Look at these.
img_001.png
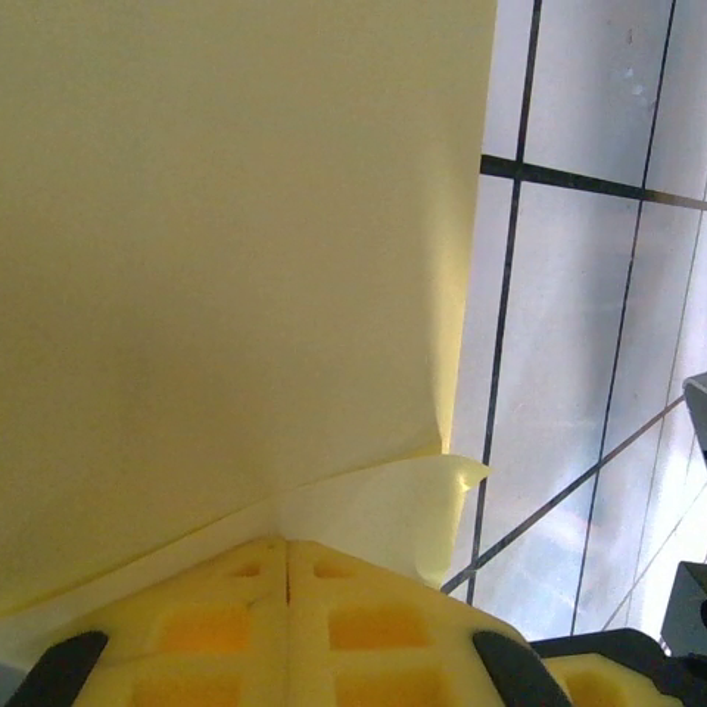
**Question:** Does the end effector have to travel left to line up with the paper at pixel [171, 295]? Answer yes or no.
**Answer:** yes

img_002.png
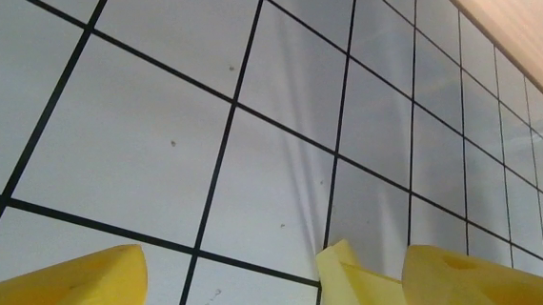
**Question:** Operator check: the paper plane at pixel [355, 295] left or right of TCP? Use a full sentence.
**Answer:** Aligning the TCP with the paper plane at pixel [355, 295] requires a shift to the right.

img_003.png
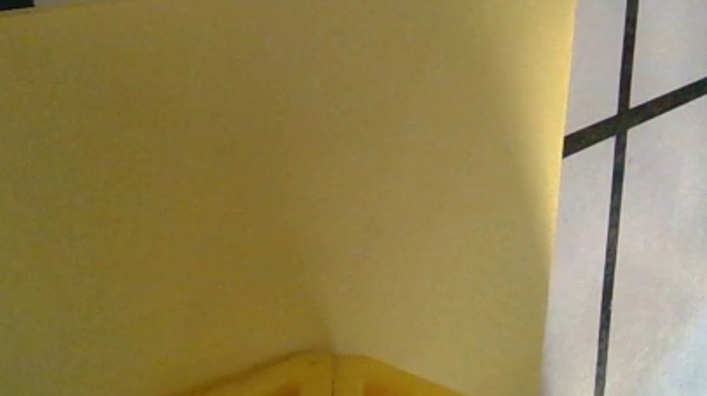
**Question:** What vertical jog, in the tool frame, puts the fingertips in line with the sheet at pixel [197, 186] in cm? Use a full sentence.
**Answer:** According to the wrist camera, the sheet at pixel [197, 186] sits relative to the claw's center line at 3.5 cm up.

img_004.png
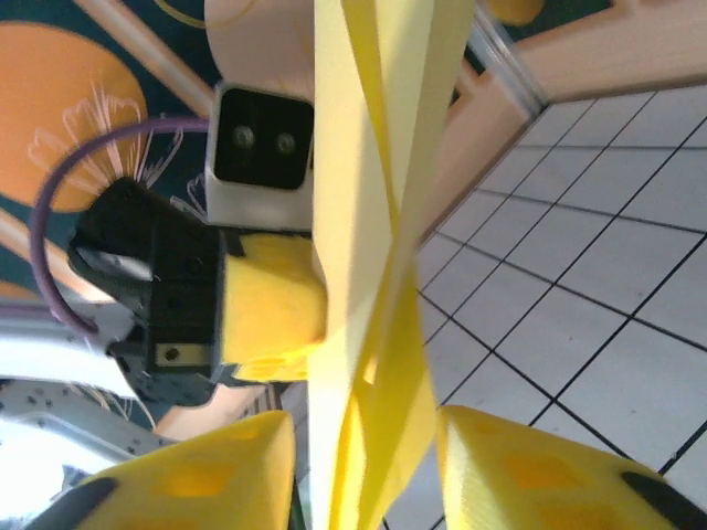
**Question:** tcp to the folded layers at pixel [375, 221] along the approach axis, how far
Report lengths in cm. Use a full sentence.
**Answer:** Counting only the direction the gripper points, the folded layers at pixel [375, 221] are ahead of the jaw tips by 2.2 cm.

